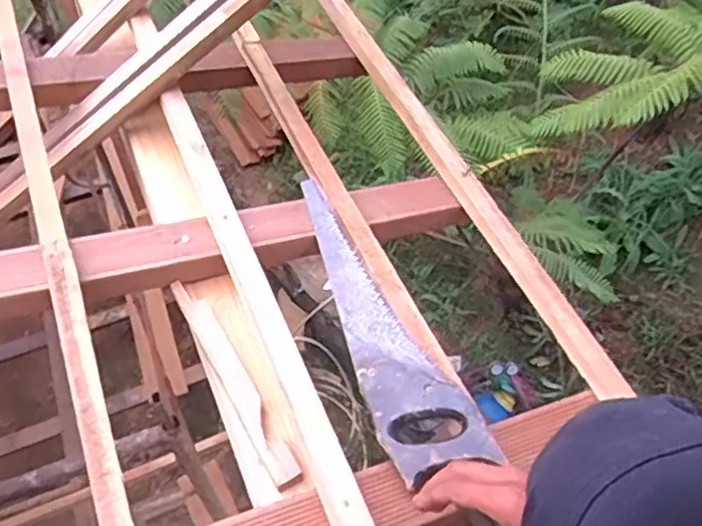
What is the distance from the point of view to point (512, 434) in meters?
0.752

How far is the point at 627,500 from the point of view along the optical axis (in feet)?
1.005

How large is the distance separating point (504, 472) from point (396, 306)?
0.938 ft

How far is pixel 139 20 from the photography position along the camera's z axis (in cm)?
101.6

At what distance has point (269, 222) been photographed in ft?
2.836

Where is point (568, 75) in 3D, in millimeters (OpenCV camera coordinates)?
(732, -633, 2285)

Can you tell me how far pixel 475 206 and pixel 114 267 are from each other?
498 mm

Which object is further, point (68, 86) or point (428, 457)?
point (68, 86)

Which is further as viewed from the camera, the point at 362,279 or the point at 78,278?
the point at 362,279

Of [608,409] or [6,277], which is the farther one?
[6,277]

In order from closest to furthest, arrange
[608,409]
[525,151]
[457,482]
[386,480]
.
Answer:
[608,409] → [457,482] → [386,480] → [525,151]

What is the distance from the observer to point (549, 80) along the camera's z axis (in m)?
2.356

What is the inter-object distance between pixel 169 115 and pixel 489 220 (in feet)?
1.550

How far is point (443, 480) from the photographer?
55.4cm

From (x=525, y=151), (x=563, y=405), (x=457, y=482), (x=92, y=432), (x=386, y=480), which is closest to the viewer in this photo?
(x=457, y=482)

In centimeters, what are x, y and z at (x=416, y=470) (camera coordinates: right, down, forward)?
(6.4, 20.7, 67.5)

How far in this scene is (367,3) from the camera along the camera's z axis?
6.867 feet

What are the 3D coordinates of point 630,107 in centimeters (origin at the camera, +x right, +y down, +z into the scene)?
(75.5, -42.2, 185.4)

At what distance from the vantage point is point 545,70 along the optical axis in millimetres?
2344

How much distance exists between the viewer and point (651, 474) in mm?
310

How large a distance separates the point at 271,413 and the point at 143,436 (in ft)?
2.203

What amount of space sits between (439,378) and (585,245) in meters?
1.498

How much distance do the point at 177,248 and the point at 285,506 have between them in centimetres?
33.5
